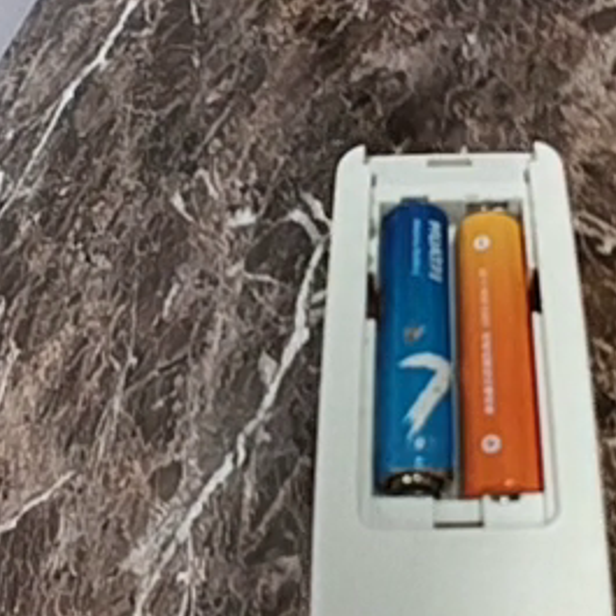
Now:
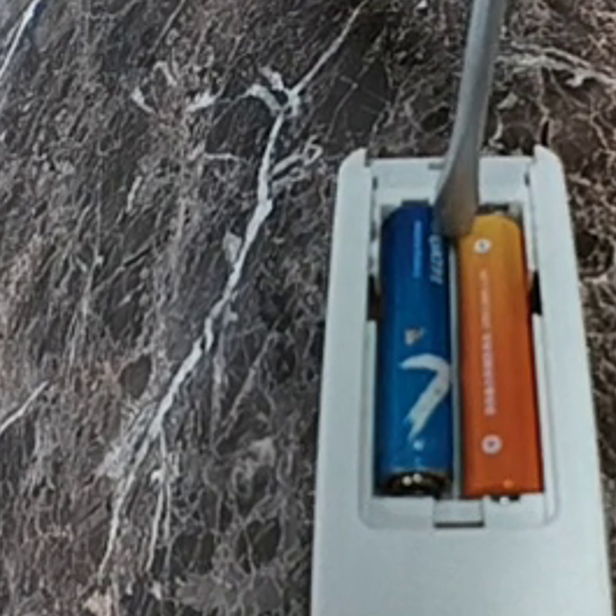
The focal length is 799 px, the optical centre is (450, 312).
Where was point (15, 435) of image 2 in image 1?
[38, 518]
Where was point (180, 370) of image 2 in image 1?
[210, 481]
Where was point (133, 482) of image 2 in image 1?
[158, 580]
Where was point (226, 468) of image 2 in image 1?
[252, 578]
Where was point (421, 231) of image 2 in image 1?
moved
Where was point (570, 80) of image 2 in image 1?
[600, 246]
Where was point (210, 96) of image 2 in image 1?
[251, 214]
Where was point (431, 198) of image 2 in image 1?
moved
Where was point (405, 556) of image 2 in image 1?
moved
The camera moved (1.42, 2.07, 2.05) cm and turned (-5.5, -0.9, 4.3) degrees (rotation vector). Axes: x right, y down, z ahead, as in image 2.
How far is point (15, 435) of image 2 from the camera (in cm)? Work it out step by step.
Same point in image 1: (38, 518)
Lens distortion: too large to triangulate
Estimated depth ≈ 29.7 cm
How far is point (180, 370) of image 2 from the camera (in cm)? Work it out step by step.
Same point in image 1: (210, 481)
Lens distortion: too large to triangulate
Estimated depth ≈ 26.6 cm
